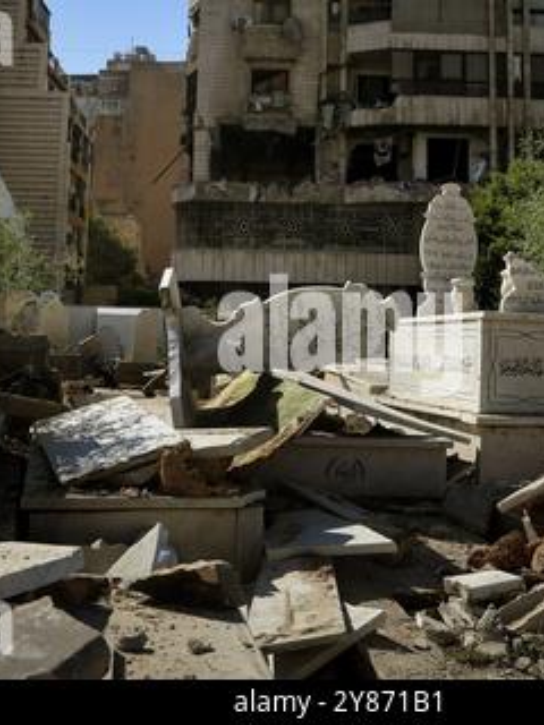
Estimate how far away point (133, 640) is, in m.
3.010
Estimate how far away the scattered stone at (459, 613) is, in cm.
418.0
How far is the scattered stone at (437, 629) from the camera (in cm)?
396.0
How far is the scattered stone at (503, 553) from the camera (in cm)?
498.4
